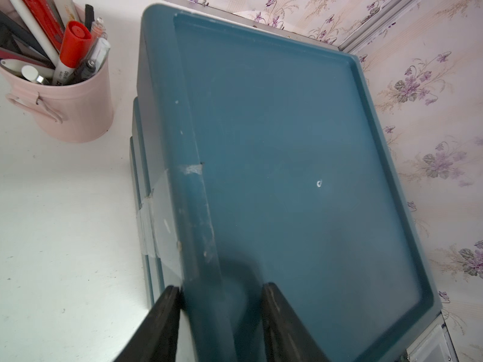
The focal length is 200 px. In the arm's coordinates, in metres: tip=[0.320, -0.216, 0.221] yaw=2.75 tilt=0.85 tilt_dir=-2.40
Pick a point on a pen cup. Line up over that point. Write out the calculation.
Pen cup: pixel (71, 111)
Going straight down, the gripper lands at: (221, 293)
Error right in the image: about -0.105 m
Error up in the image: about 0.145 m
Image right, in the arm's axes = (cos(yaw), sin(yaw)) = (cos(2.75), sin(2.75)) = (-0.924, 0.382)
Image up, in the arm's axes = (-sin(yaw), cos(yaw)) = (-0.382, -0.924)
Move = error right * image right + error up * image up = -0.105 * (-0.924, 0.382) + 0.145 * (-0.382, -0.924) = (0.042, -0.174) m
New position = tip + move = (0.320, -0.216) + (0.042, -0.174) = (0.362, -0.390) m
Distance to move = sqrt(0.042^2 + (-0.174)^2) = 0.179 m
Lined up before the move (within 0.02 m)? 0.179 >= 0.02, so no
